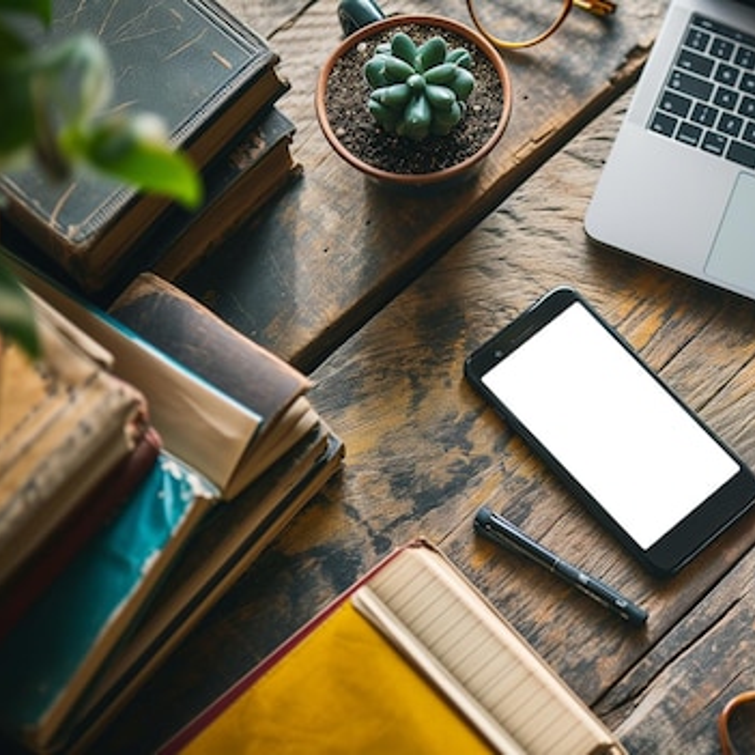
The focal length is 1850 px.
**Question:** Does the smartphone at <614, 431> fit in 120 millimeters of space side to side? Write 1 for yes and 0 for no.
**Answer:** 1

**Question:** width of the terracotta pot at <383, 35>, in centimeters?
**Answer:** About 10.8 centimeters.

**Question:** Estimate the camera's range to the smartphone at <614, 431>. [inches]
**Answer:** 40.3 inches.

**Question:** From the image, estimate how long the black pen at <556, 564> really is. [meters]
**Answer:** 0.107 meters, roughly.

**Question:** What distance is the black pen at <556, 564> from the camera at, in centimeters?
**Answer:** Roughly 99.9 centimeters from the viewpoint.

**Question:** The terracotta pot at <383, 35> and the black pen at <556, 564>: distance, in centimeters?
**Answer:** roughly 31.0 centimeters

